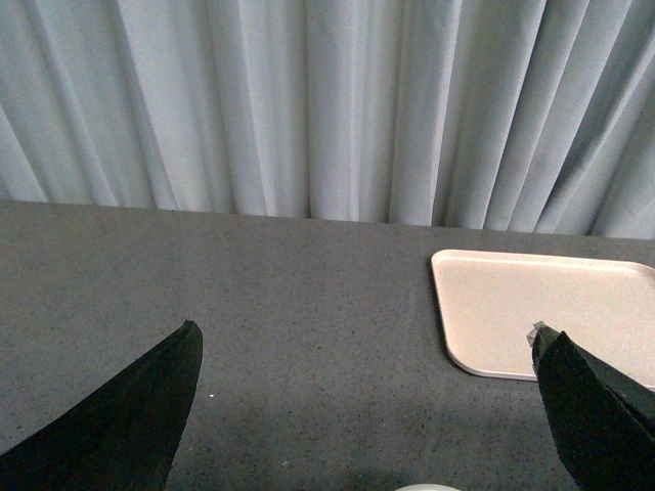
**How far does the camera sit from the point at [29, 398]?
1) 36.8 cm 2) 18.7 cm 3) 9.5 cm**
1) 36.8 cm

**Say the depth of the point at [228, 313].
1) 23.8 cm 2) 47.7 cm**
2) 47.7 cm

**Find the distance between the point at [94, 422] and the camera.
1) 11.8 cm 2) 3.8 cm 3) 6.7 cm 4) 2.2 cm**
3) 6.7 cm

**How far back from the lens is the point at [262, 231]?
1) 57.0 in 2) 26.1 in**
2) 26.1 in

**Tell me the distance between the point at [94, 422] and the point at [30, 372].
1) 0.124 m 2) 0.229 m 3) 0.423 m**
3) 0.423 m

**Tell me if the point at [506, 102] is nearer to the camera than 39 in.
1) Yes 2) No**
1) Yes

